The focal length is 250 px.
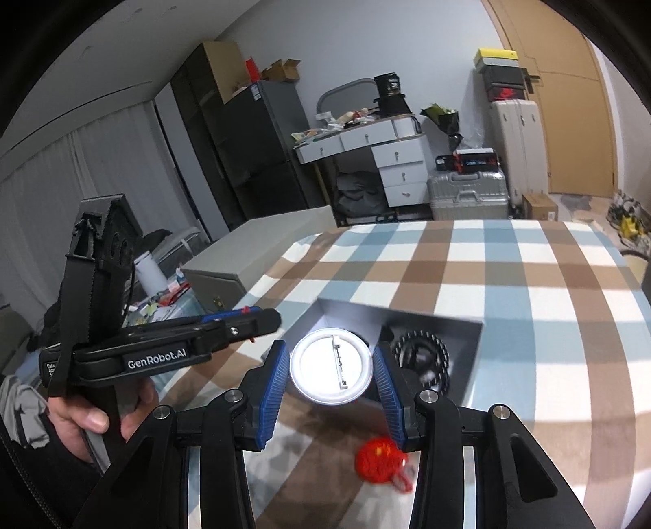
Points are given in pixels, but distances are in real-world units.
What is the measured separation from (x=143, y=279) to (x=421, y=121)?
210.6cm

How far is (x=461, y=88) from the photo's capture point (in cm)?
126.8

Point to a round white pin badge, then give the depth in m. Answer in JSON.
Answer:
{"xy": [331, 366], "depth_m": 0.121}

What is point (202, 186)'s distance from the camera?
8.439ft

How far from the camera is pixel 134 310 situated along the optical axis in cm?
86.7

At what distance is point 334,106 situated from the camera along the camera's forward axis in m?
1.76

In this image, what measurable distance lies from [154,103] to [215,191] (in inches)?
67.11

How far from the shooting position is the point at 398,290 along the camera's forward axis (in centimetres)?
35.4

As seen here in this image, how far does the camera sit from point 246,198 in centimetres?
238.1

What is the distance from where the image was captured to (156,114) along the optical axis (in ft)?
6.83

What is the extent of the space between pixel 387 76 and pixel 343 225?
1.25 meters

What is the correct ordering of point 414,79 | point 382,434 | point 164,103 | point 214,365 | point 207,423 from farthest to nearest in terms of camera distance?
point 164,103, point 414,79, point 214,365, point 382,434, point 207,423

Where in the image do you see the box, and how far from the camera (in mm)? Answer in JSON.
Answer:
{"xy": [366, 313], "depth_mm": 252}

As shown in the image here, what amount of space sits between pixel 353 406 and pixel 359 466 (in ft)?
0.19

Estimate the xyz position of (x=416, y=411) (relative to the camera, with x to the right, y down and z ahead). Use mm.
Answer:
(27, 41, 70)

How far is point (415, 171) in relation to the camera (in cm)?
149.1

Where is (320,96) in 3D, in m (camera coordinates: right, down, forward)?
(-0.105, -1.664, 1.793)

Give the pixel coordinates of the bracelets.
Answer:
(422, 353)

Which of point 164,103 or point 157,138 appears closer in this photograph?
point 164,103

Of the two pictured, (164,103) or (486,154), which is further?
(164,103)
